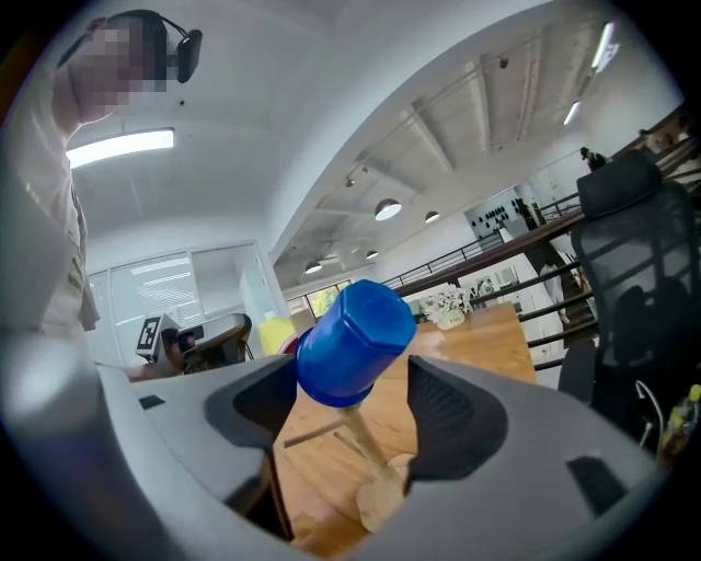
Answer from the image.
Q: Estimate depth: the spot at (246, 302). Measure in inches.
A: 81.3
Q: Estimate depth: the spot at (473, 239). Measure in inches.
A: 200.8
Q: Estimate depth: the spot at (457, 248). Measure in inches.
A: 216.4
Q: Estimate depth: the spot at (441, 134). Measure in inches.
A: 119.1
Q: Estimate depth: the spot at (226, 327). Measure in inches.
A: 7.0
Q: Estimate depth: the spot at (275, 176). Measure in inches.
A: 75.1
